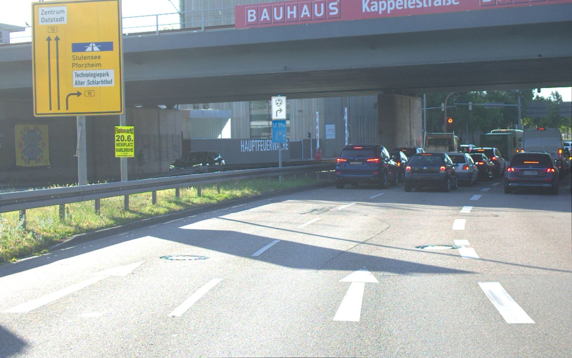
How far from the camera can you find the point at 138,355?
7869 mm

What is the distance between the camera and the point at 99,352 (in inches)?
312

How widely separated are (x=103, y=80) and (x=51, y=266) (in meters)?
13.5

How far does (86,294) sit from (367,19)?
106 ft

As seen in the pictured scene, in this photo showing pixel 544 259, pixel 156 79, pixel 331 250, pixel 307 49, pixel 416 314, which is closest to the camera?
pixel 416 314

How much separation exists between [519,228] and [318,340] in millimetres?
13329

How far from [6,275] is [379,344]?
234 inches

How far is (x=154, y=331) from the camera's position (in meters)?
8.91

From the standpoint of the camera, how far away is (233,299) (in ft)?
35.6

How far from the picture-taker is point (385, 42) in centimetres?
4379

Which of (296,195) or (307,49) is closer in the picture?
(296,195)

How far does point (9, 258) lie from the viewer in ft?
47.4

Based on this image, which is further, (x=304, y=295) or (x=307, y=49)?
(x=307, y=49)

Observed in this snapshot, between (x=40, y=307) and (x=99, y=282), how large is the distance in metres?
1.92

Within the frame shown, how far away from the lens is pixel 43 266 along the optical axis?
13.7 meters

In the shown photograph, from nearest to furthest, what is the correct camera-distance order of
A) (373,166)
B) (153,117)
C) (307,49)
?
(373,166) → (307,49) → (153,117)

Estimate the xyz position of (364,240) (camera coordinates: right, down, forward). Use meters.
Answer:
(1.46, 1.18, 18.52)

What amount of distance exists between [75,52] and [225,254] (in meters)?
12.8

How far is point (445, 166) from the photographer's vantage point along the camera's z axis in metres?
36.7

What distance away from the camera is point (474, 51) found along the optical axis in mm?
41956

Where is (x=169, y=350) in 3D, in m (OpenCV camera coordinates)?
(-0.92, 1.38, 8.14)

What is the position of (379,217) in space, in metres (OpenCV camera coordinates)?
(2.28, 0.99, 24.20)

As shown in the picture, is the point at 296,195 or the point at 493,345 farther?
the point at 296,195
